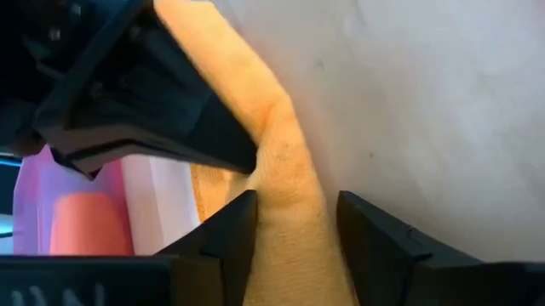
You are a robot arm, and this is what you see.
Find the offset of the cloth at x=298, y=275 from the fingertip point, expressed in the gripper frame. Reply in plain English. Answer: Roughly 2 mm to the left, 20 mm down and 17 mm back.
